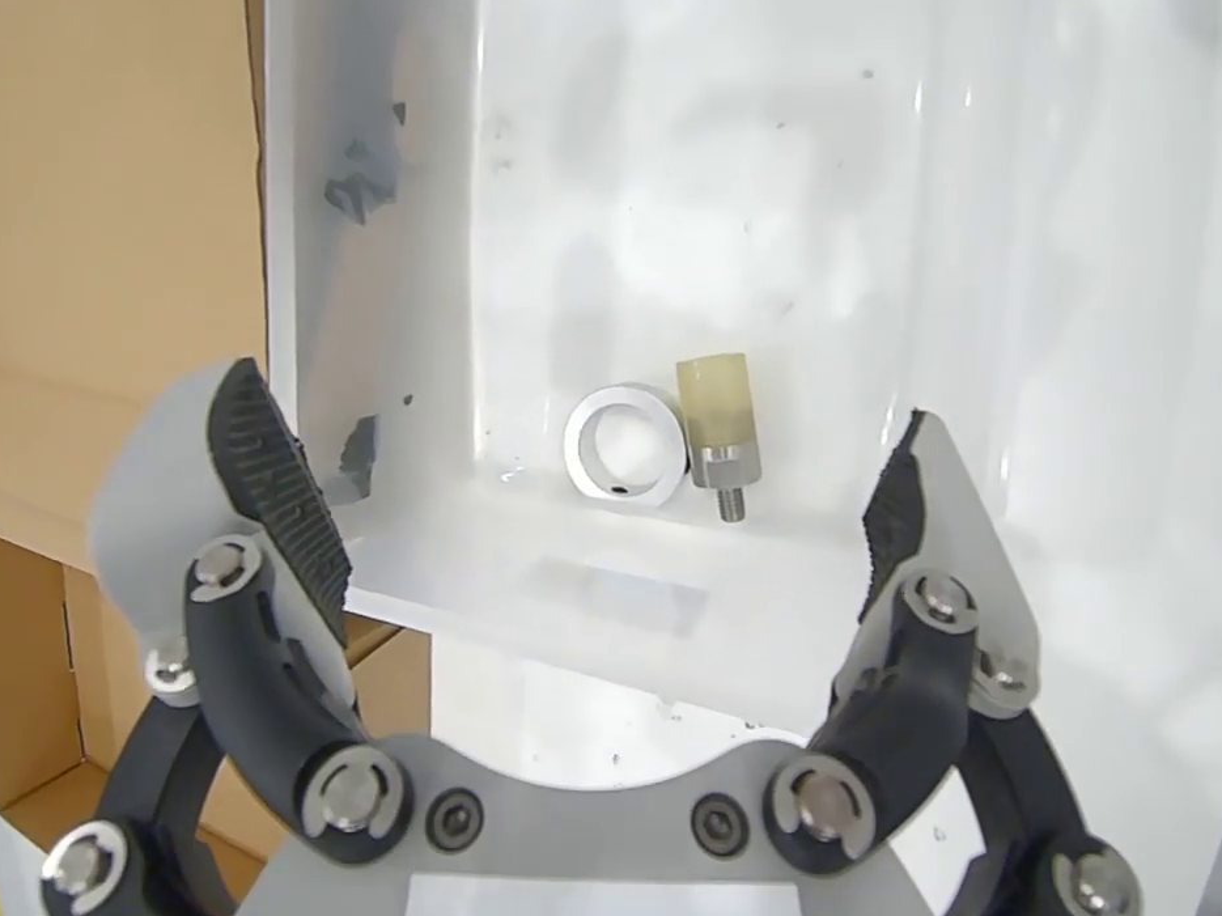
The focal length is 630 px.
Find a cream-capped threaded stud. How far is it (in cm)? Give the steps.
Position in the image: (717, 437)
Edge pixels: (709, 357), (732, 521)
Apparent span = √((732 − 709)² + (521 − 357)²) = 166 px
True span ≈ 6.1 cm
Depth = focal length × true span ÷ apparent span = 630 × 6.1 ÷ 166 = 23.2 cm
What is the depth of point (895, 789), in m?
0.064
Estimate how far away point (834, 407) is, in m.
0.222
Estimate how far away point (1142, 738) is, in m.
0.194
